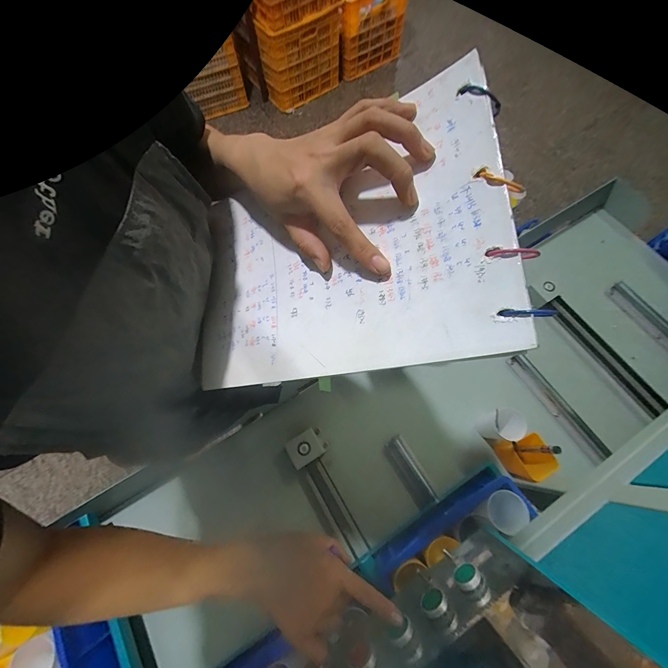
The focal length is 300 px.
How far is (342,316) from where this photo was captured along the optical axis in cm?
23.8

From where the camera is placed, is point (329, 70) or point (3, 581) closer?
point (3, 581)

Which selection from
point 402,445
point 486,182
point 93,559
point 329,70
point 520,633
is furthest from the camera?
point 329,70

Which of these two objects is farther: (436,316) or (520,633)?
(520,633)

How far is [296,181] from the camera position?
218 millimetres

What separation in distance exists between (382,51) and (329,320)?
6.584ft

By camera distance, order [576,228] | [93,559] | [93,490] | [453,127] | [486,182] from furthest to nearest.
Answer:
1. [576,228]
2. [93,490]
3. [93,559]
4. [453,127]
5. [486,182]

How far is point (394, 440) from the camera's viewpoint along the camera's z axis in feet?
2.228

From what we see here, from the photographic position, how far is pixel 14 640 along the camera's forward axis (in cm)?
44.9

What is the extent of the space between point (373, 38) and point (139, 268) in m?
1.986

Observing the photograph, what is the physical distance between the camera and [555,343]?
2.540ft

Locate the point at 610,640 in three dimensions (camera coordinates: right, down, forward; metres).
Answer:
(0.199, 0.221, 0.220)

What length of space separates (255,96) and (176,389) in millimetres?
2011

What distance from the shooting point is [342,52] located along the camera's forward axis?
1581 millimetres

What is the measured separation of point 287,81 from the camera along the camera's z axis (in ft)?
5.186

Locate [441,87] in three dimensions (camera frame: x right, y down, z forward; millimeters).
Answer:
(73, -168, 208)

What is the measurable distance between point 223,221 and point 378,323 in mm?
222

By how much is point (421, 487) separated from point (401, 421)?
5.56 inches

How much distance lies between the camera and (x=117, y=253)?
0.672 ft

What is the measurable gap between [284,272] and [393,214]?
0.107 meters

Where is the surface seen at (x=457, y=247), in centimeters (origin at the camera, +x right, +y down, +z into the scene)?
(7.8, -5.5, 19.3)

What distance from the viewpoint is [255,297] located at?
0.960 ft
